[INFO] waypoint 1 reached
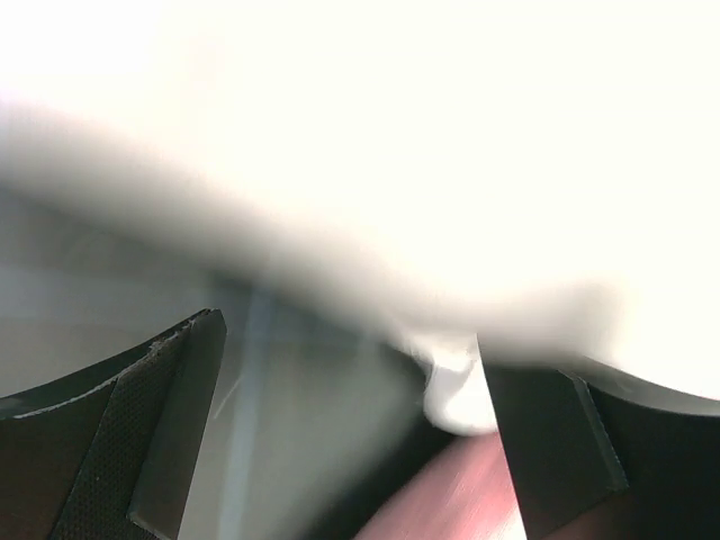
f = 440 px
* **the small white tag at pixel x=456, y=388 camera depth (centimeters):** 19.6
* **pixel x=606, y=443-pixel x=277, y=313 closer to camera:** pixel x=606, y=443
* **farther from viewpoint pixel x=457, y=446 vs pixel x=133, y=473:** pixel x=457, y=446
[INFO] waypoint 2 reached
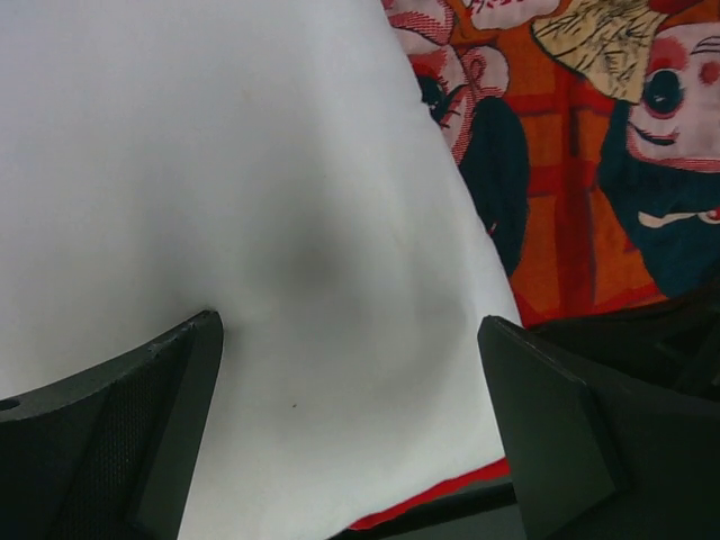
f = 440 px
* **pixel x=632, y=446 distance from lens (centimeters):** 6.9
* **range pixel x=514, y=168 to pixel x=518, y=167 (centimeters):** 0.3
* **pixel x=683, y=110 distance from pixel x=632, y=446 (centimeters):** 42.1
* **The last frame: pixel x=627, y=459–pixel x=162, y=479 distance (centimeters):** 9.8
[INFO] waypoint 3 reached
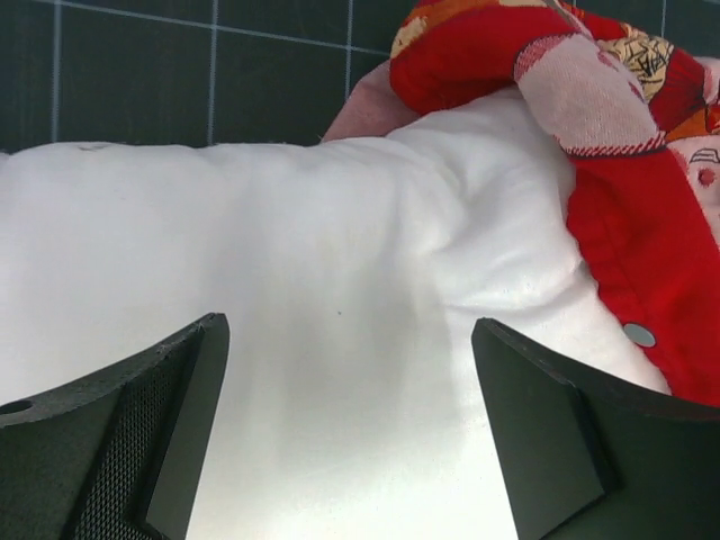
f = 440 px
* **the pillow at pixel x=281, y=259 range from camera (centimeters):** 17.8
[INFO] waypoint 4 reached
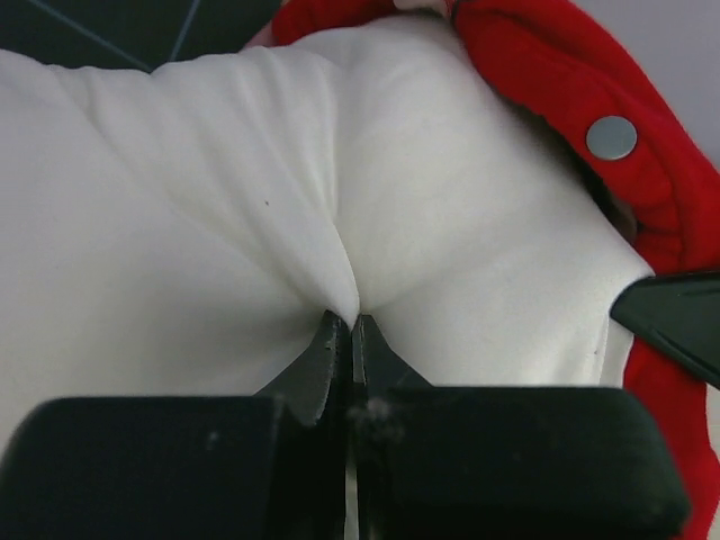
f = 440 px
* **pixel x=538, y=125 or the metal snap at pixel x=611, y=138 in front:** metal snap at pixel x=611, y=138
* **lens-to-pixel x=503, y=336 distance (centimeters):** 13.8
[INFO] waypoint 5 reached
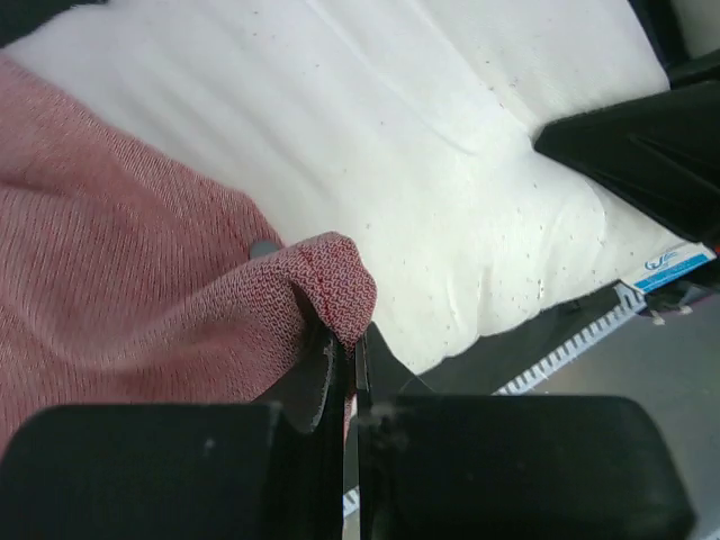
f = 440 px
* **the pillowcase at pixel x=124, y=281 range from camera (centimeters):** 15.8
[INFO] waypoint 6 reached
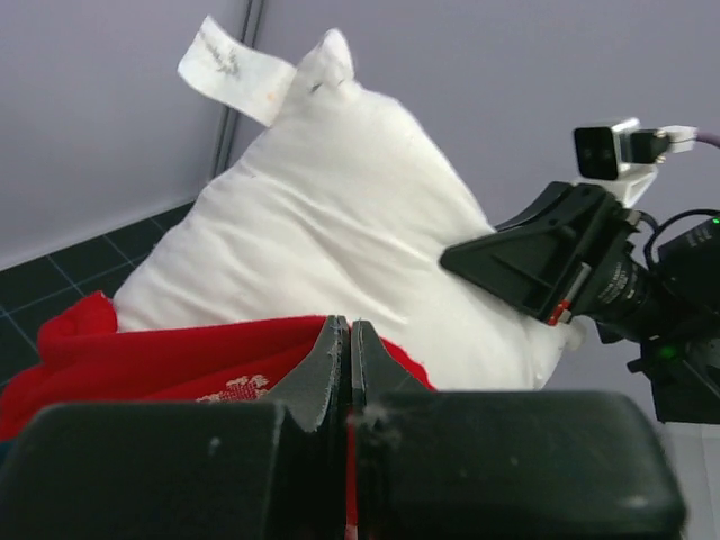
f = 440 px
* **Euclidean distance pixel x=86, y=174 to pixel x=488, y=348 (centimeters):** 76.8
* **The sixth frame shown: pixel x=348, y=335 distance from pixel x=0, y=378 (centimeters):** 72.3
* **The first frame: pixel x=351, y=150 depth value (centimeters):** 19.1
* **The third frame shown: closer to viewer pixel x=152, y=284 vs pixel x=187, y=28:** pixel x=152, y=284
